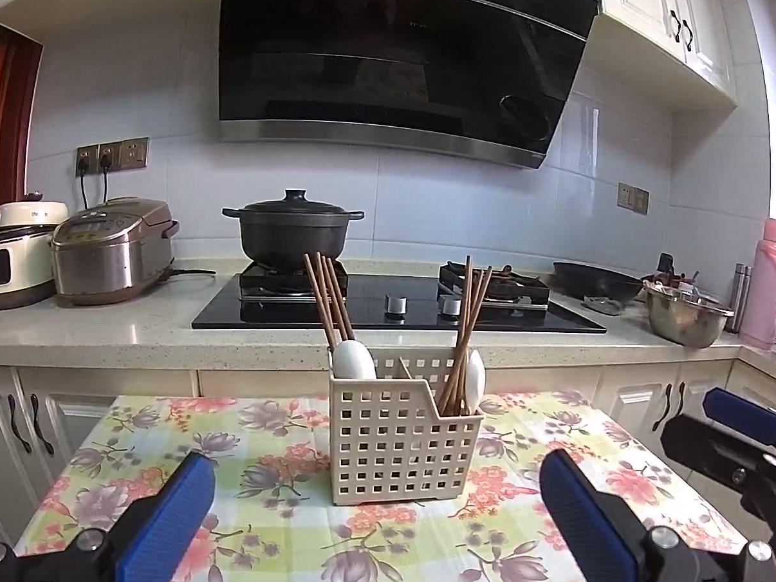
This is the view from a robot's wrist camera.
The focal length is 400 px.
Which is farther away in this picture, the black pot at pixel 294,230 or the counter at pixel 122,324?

black pot

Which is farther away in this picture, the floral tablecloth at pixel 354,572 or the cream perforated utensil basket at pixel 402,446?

cream perforated utensil basket

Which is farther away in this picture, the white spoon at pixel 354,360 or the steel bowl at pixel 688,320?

steel bowl

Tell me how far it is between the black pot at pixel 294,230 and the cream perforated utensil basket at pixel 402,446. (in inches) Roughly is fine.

19

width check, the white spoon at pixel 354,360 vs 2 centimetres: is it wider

yep

